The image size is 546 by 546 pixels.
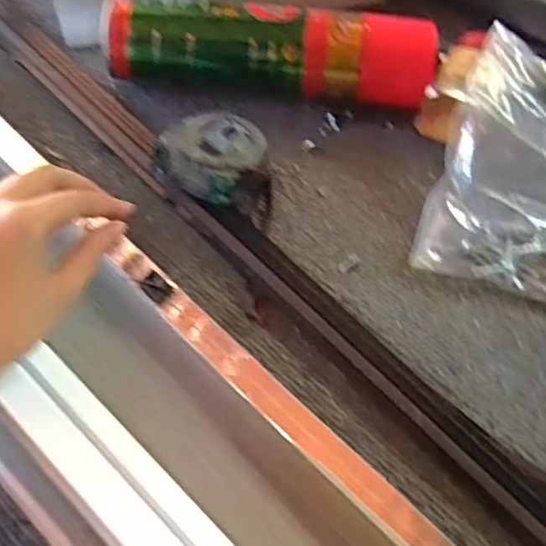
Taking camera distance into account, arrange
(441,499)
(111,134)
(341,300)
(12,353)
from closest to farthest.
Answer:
(12,353) → (441,499) → (341,300) → (111,134)

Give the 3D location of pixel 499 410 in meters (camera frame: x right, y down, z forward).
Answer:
(0.143, 0.087, 0.420)

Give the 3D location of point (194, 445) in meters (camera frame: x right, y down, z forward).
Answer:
(-0.045, 0.100, 0.388)

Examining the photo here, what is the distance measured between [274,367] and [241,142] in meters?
0.159

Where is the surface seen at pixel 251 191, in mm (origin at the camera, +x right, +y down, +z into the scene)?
(-15, -60, 482)

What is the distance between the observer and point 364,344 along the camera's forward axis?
1.445 ft

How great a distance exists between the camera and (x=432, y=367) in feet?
1.423

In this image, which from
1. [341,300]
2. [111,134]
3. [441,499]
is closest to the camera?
[441,499]

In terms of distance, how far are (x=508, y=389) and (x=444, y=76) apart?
0.769 ft

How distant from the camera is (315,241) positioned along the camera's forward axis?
47.5 cm

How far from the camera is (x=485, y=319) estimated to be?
17.67 inches

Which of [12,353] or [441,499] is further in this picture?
[441,499]

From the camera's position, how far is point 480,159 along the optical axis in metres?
0.468

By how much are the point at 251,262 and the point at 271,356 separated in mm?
72

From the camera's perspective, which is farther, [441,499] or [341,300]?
[341,300]

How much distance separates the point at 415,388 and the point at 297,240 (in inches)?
5.16

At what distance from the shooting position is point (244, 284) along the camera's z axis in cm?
46.0

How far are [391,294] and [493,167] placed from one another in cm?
11.6

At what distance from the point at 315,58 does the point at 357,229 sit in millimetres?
131

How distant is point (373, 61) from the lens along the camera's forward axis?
1.587 ft

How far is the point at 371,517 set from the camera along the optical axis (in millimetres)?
362

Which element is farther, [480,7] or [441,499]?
[480,7]

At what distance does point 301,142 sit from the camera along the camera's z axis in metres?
0.517
